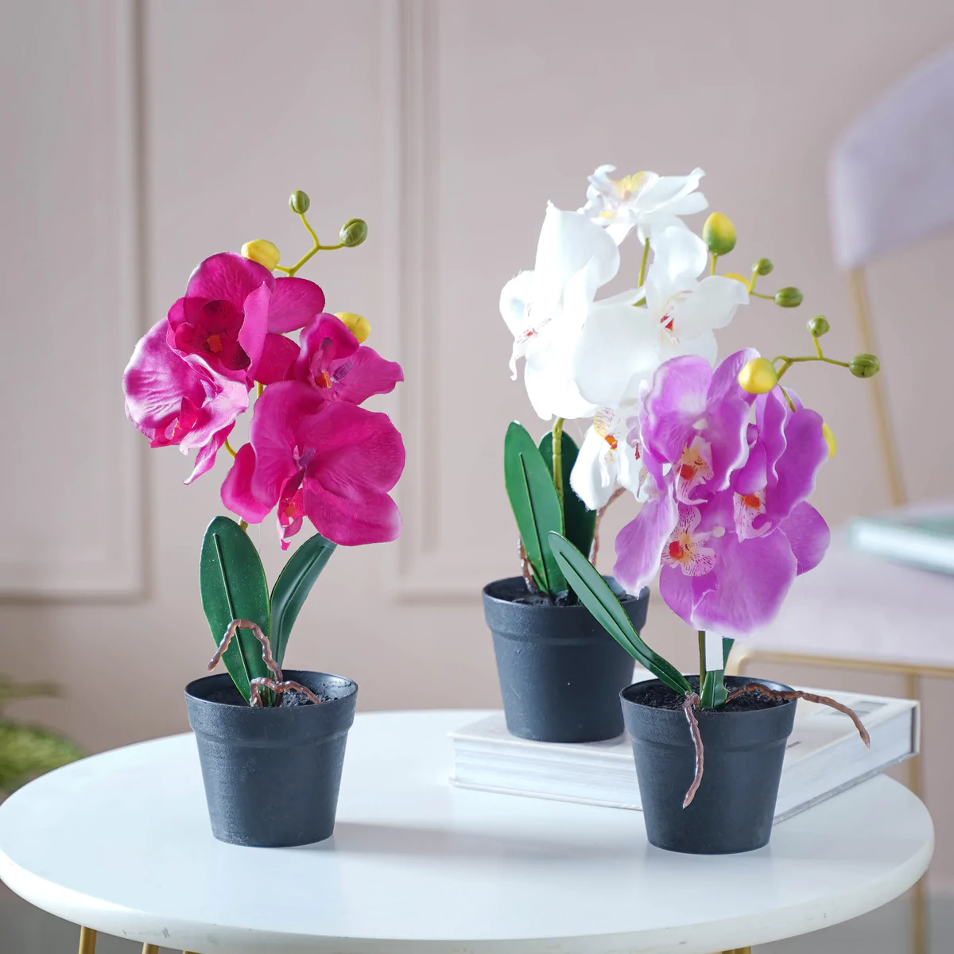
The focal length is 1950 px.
Q: is the point at column 876, row 610 more distant from the lens than the white book located at column 614, row 769
Answer yes or no.
A: Yes
Q: is the point at column 521, row 641 more distant from the lens than the point at column 271, row 392
Answer yes or no.
A: Yes
Q: Estimate, in the real 3D scene, the distance from the curved flower stalk located at column 283, row 431 to the white book located at column 614, row 769. A rough figure will do.
A: Approximately 30 centimeters
Q: The black plastic pot located at column 723, row 776 — depth? A rough figure will do.
A: Approximately 101 centimeters
Q: The black plastic pot located at column 723, row 776 is how far from the point at column 606, row 419? A rough figure will do.
A: Approximately 19 centimeters
Q: Measure the straight-line distance from the point at column 271, row 392 to the point at column 876, row 610. A rough figure will do.
A: Approximately 68 centimeters
Q: What distance is the curved flower stalk located at column 283, row 431 from the camera at? A rough figure will do.
A: Approximately 98 centimeters
